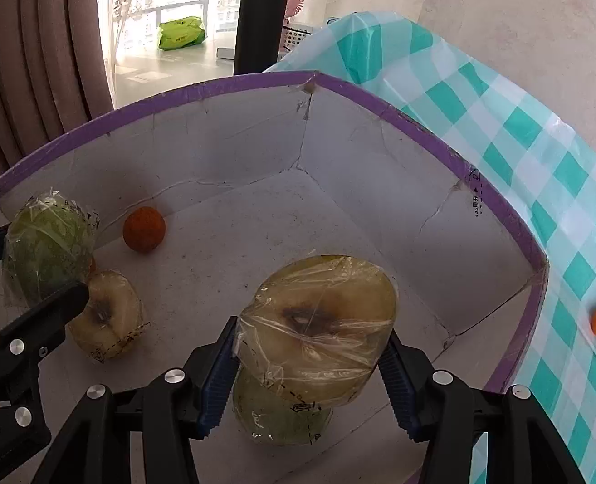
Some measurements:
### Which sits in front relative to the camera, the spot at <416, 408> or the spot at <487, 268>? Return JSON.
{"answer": "spot at <416, 408>"}

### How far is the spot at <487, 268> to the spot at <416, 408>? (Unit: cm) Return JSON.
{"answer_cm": 14.1}

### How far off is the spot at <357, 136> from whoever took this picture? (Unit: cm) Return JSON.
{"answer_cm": 22.8}

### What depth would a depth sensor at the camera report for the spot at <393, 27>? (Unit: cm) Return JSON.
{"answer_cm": 22.4}

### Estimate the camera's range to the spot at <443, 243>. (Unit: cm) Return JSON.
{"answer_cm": 19.5}

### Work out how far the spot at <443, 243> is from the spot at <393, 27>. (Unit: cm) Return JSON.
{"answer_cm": 23.7}

